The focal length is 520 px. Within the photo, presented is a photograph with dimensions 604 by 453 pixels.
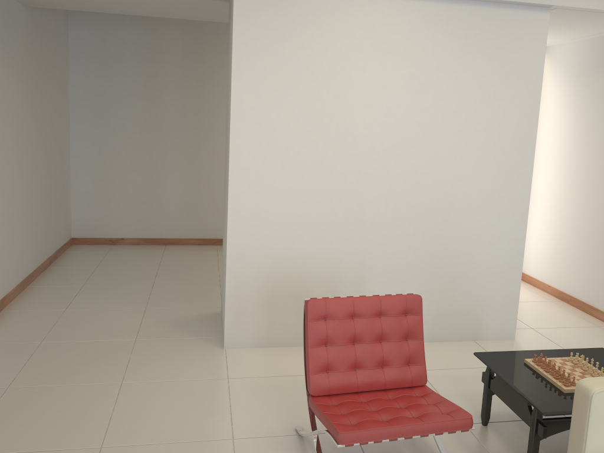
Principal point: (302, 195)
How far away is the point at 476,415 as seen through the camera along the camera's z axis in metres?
3.28

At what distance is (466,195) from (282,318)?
1.78 metres

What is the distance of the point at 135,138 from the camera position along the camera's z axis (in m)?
7.01

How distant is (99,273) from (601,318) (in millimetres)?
5231

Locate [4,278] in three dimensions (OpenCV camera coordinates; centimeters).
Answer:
(-268, 75, 470)

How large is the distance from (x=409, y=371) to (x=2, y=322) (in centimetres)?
343

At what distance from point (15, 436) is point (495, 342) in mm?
3569

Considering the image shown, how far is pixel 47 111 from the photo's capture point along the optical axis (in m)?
5.86

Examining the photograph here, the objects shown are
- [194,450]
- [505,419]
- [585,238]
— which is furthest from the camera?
[585,238]

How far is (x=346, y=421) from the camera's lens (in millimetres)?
2479

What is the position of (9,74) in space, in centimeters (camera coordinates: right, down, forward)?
(-264, -109, 471)

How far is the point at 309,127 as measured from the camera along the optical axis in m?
3.93

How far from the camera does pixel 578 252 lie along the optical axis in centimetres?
543

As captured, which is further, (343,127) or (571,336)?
(571,336)

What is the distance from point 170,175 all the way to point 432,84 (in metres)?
4.23

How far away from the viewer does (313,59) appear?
3863 millimetres

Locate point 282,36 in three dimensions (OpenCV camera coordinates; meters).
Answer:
(-0.14, -1.16, 3.80)

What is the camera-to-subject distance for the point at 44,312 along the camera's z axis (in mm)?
4616

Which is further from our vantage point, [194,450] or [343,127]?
[343,127]

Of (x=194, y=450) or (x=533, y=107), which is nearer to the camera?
(x=194, y=450)

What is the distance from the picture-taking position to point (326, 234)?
13.4 ft

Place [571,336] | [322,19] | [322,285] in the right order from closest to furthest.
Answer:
[322,19], [322,285], [571,336]

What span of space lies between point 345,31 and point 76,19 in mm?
4376
